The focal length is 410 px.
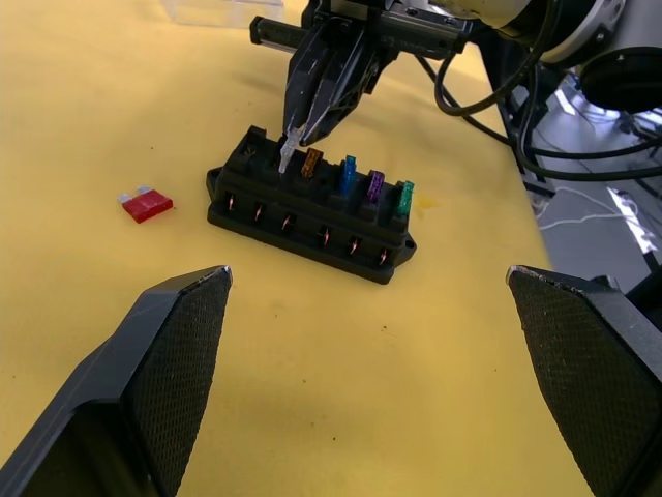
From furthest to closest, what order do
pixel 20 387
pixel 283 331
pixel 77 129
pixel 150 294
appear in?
1. pixel 77 129
2. pixel 283 331
3. pixel 20 387
4. pixel 150 294

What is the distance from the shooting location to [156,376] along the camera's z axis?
63 millimetres

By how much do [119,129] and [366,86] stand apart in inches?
5.62

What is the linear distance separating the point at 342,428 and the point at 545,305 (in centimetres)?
9.6

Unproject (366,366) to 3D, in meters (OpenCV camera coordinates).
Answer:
(0.017, 0.052, 0.173)

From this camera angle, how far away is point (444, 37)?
20.6 cm

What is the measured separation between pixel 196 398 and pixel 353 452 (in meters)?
0.09

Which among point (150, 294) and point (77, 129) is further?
point (77, 129)

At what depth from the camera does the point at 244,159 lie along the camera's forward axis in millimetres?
187

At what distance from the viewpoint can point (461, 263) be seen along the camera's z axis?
0.23 meters

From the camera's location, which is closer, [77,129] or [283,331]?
[283,331]

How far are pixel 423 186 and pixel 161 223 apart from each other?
16.4cm

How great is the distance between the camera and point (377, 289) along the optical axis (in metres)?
0.20

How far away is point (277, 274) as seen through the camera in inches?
7.62

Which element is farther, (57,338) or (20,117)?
(20,117)

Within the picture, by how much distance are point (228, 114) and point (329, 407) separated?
196 mm

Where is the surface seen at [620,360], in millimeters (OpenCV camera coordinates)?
(47, 19, 64)

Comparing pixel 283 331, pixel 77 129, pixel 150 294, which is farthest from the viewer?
pixel 77 129

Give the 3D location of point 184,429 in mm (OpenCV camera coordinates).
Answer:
(-26, 33, 72)

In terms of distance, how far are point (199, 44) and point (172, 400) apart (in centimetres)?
32.1

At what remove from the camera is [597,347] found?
6.9 centimetres

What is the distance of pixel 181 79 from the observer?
0.28 metres

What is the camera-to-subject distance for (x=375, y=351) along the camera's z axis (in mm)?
179
